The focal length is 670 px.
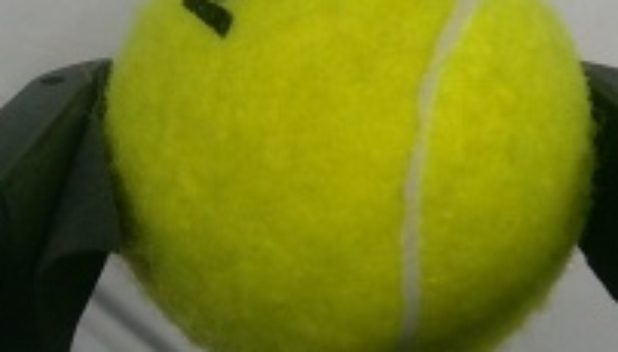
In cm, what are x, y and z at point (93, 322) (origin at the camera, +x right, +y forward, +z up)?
(-7.0, 21.8, -4.8)

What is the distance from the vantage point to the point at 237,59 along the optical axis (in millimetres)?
68

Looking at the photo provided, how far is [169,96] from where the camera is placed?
73mm

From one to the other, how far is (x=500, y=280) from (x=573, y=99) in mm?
24

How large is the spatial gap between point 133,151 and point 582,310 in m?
0.188

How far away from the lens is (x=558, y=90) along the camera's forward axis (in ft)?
0.250

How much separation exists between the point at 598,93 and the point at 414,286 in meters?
0.047

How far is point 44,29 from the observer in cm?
20.9

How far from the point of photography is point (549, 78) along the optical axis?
75 millimetres

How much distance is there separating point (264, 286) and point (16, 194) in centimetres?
2.9

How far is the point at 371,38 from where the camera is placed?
6.7 centimetres

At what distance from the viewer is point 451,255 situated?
0.070 m

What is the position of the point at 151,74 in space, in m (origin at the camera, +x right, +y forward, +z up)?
(-0.018, 0.075, 0.012)

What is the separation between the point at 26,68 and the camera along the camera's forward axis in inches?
8.26

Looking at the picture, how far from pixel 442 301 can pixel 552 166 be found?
0.065 feet

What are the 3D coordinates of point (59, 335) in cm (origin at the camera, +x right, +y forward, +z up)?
(-3.0, 8.1, -1.9)

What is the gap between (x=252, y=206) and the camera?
68 mm

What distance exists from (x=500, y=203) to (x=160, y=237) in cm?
3.7
